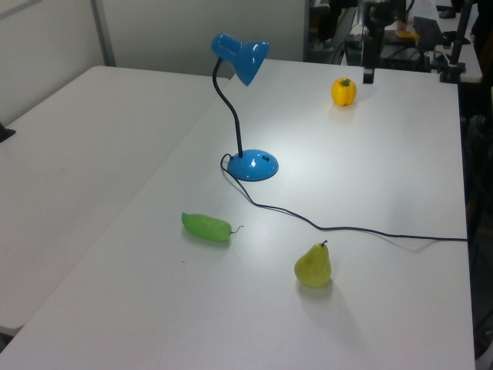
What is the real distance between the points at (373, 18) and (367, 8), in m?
0.023
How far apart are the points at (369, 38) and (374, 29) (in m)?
0.029
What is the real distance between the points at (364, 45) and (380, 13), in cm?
6.7
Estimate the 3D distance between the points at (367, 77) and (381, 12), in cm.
12.8
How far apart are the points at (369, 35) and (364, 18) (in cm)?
3.3
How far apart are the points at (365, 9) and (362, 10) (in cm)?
0.8
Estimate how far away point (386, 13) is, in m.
0.925
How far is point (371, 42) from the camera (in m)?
0.926
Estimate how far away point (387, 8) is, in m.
0.919
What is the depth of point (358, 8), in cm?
94.5
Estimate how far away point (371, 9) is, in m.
0.924
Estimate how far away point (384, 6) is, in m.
0.916
